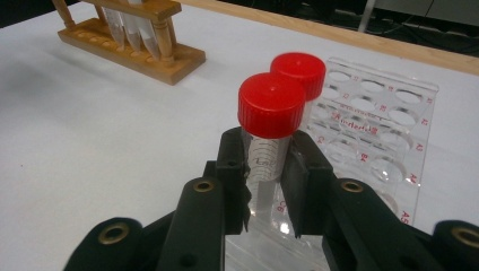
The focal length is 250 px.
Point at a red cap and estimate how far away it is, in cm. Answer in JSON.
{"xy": [271, 93], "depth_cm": 6.2}
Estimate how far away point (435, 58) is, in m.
0.367
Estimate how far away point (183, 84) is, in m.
0.302
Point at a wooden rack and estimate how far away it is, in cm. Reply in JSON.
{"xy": [87, 35], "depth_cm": 36.9}
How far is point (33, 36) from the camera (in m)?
0.403
